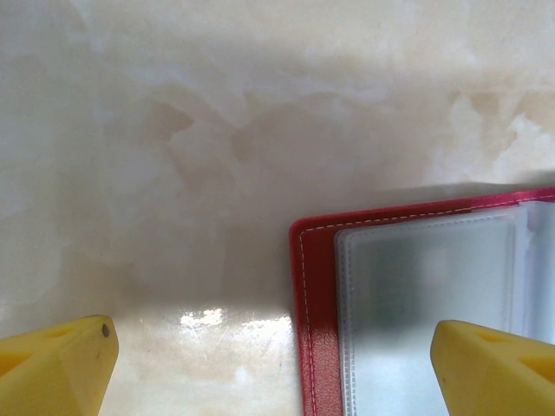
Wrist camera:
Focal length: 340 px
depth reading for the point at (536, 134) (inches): 4.3
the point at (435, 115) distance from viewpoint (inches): 4.1
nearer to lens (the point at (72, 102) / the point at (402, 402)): point at (72, 102)
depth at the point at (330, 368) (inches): 4.6
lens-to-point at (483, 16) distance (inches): 4.0
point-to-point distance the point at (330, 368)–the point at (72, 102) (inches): 4.5
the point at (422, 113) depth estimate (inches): 4.1
